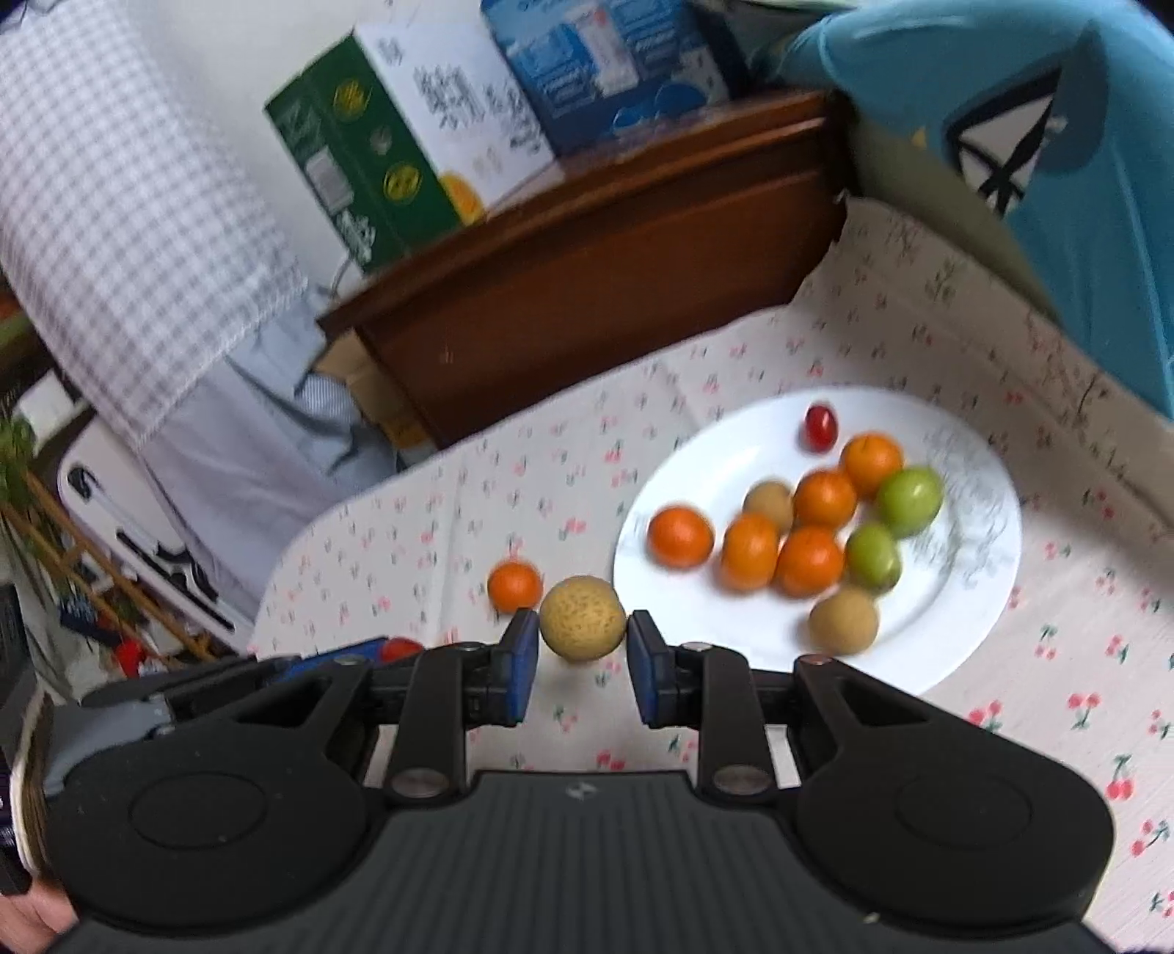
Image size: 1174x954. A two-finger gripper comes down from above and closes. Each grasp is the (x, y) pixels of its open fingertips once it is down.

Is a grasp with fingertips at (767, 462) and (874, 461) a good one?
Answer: No

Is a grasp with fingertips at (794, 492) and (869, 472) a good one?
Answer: No

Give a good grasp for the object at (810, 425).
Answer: [[787, 442], [857, 427]]

